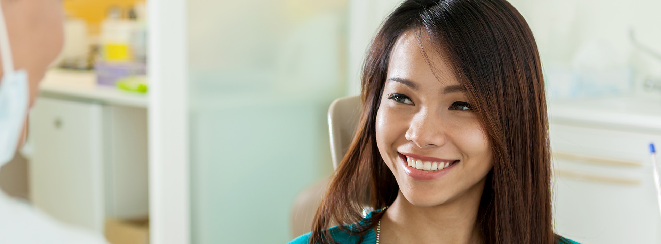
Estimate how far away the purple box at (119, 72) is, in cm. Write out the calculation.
Edge pixels: (95, 73), (145, 73)
True size ≈ 20.3 cm
Size in pixels = 145 - 95 = 50 px
Focal length ≈ 580 px
Distance = focal length · true size / size in pixels = 580 · 20.3 / 50 = 235.5 cm
